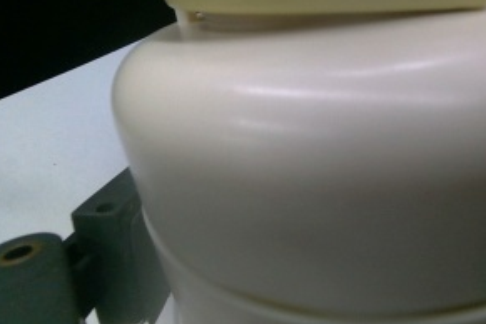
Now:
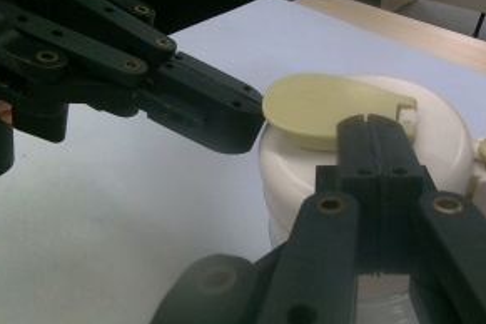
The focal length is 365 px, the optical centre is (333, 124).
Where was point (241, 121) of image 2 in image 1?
moved
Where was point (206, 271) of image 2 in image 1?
on the gripper
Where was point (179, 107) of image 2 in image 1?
moved
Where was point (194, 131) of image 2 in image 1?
moved
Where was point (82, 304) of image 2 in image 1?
out of view
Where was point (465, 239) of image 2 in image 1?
on the gripper
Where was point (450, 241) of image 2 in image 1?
on the gripper
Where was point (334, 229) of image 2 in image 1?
on the gripper
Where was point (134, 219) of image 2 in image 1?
out of view
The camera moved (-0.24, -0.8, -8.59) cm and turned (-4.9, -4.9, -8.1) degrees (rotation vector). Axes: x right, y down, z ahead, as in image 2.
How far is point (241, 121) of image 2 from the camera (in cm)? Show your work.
Match in image 1: it moved, so can't triangulate
Depth by eye ~ 13.0 cm
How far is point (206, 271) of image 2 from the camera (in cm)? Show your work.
Match in image 1: it moves with the camera, so can't triangulate
Depth by eye ~ 5.2 cm
